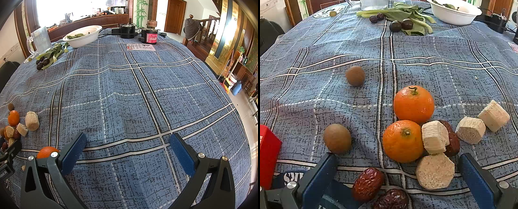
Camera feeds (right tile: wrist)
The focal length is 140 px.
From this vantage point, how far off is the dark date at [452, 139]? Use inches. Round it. The dark date at [452, 139] sits about 4 in away.
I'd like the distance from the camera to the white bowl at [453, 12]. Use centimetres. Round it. Maybe 25 cm.
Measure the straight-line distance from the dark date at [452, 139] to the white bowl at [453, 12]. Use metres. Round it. Best guess: 0.30 m.
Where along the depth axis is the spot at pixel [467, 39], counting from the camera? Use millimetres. 225 mm.
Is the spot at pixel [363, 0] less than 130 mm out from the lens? no
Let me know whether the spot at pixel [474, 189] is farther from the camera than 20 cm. no
